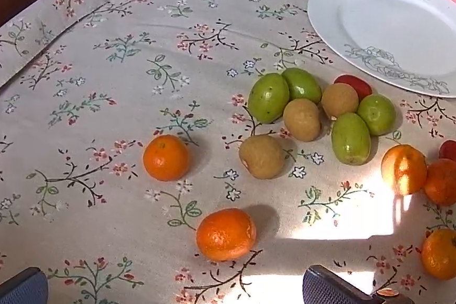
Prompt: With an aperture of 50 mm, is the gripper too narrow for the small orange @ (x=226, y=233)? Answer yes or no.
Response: No

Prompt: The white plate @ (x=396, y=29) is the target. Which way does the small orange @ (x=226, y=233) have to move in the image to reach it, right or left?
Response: Right

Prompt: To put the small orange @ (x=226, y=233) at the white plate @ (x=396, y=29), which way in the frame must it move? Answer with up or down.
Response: Up

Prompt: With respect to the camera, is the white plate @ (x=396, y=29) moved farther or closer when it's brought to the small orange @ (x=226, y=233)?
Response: Closer

